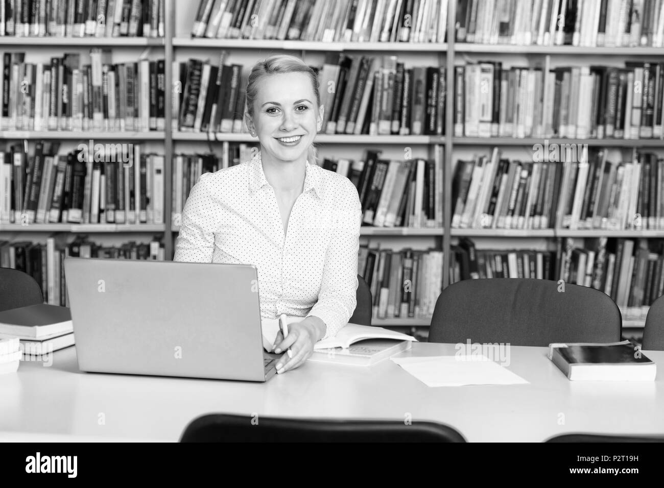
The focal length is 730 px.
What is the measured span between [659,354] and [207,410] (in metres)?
0.99

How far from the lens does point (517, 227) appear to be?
3.11 metres

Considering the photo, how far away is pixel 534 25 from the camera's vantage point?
9.96 feet

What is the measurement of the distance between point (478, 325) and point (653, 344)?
415 mm

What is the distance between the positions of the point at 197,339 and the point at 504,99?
2194 millimetres

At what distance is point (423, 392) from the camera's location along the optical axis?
1.23m

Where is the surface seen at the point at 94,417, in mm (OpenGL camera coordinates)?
(-353, -259, -1088)

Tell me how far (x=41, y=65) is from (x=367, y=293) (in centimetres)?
185

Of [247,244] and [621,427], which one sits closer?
[621,427]

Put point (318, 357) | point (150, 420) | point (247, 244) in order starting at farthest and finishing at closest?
point (247, 244) > point (318, 357) > point (150, 420)

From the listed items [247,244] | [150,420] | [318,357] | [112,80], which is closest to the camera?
[150,420]

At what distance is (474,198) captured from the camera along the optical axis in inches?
122

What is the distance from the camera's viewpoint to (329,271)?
71.1 inches

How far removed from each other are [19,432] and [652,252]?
9.33 ft

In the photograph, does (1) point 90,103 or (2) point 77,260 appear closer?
(2) point 77,260

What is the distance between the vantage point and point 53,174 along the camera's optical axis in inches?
120

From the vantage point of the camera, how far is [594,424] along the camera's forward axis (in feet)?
3.58

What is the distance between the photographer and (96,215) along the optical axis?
3.06 metres

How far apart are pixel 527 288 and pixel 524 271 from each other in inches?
53.0

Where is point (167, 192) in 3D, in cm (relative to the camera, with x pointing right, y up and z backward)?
(-69, 21, -305)

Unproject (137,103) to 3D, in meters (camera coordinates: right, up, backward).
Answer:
(-0.81, 0.58, -3.04)

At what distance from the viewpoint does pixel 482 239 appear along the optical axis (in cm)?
337

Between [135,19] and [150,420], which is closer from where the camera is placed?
[150,420]
